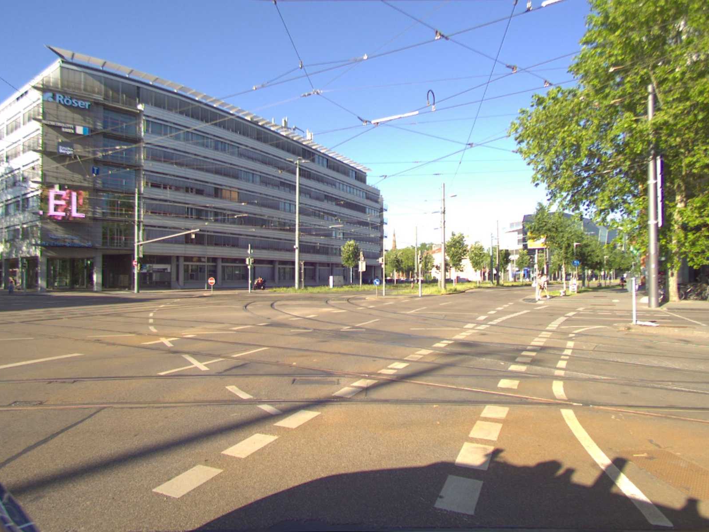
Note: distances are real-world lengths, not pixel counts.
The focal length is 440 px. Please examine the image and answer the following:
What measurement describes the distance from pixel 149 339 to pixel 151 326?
129 inches

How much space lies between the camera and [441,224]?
131ft

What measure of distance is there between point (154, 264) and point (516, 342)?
178 feet

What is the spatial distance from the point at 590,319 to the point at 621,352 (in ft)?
21.6

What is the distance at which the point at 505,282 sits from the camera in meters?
75.5

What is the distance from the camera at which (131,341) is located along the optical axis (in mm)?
10168

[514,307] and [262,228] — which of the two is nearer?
[514,307]

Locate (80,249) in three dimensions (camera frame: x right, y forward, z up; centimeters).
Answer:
(-3082, 4880, 176)

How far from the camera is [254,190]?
6678cm

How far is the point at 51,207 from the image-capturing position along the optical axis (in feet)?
152

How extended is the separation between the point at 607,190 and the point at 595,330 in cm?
1838

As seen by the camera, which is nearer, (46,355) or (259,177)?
(46,355)

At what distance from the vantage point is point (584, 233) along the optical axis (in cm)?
5466

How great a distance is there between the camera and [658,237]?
80.4 feet

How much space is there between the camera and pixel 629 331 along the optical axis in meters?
11.3

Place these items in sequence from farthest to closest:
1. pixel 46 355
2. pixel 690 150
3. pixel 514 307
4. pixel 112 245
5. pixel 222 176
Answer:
pixel 222 176, pixel 112 245, pixel 690 150, pixel 514 307, pixel 46 355

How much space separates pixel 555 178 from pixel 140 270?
1706 inches

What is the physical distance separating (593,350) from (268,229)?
210 feet

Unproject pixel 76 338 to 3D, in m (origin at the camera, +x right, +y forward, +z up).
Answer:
(-7.02, 10.94, -1.76)

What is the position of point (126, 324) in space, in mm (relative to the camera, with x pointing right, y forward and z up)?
(-7390, 14110, -1832)

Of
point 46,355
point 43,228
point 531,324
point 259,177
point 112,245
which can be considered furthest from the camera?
point 259,177

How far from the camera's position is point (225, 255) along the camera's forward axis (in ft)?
203

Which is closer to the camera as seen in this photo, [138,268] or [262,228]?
[138,268]
